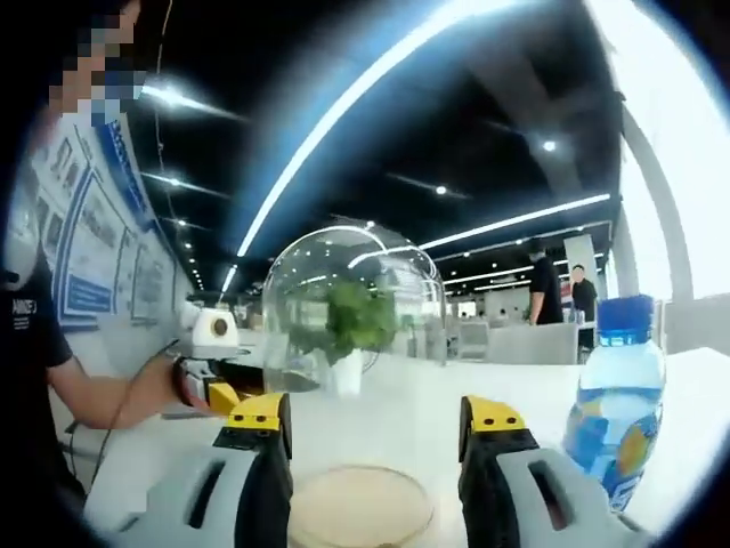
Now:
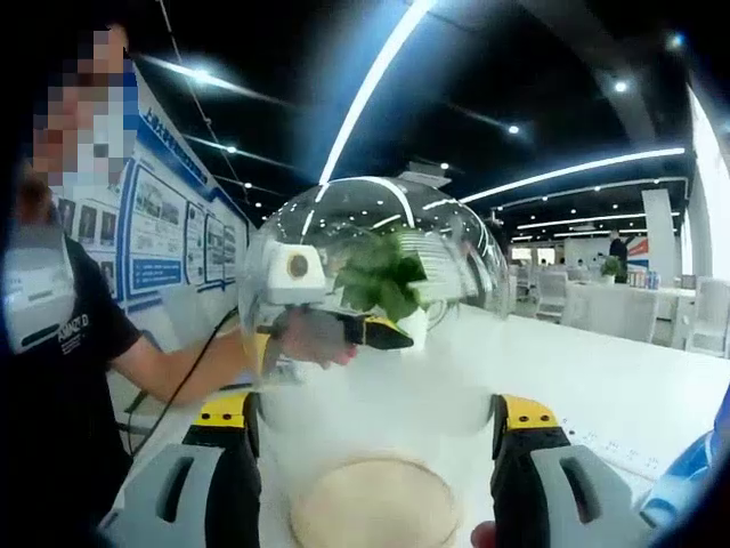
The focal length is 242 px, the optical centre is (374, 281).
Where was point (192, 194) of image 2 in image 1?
[130, 220]
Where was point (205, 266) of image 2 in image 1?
[133, 301]
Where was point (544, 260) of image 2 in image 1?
[465, 313]
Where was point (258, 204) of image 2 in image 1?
[188, 245]
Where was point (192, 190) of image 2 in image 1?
[131, 215]
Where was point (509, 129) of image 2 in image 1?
[436, 190]
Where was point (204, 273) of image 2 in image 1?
[131, 308]
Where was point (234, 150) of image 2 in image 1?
[177, 182]
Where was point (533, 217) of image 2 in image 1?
[454, 273]
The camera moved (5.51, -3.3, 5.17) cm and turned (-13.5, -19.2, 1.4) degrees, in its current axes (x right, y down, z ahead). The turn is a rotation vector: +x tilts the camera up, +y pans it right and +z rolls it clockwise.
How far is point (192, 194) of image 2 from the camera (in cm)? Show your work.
Match in image 1: (130, 220)
Lens distortion: too large to triangulate
Depth by eye ≈ 235.1 cm
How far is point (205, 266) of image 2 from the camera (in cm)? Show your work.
Match in image 1: (133, 301)
Lens distortion: too large to triangulate
Depth by eye ≈ 297.6 cm
